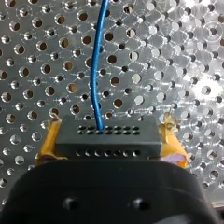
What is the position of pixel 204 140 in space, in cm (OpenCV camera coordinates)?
(8.6, 2.6, 26.1)

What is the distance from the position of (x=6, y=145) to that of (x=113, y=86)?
0.114m

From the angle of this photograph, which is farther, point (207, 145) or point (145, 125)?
point (207, 145)

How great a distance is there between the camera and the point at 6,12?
243mm

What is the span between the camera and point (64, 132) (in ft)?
0.384

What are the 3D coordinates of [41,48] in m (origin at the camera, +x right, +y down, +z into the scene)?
(-0.063, -0.056, 0.250)

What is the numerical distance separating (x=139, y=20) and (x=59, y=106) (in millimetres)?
105

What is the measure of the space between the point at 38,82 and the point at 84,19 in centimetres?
7.0

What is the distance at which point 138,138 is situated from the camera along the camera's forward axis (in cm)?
11.2

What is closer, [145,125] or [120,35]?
[145,125]

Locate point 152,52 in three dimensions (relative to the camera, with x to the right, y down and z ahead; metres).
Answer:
(0.036, -0.052, 0.249)

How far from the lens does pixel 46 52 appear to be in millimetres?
248

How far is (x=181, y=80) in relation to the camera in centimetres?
25.2

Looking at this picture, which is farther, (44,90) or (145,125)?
(44,90)

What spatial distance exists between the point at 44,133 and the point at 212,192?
16.8 centimetres

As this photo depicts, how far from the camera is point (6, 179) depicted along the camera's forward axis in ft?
0.869

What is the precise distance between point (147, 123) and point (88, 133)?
26mm

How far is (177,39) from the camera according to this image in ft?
0.810

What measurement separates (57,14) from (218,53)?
14.5 centimetres

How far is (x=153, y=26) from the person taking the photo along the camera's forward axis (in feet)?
0.804

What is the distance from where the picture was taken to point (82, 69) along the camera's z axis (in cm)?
25.0
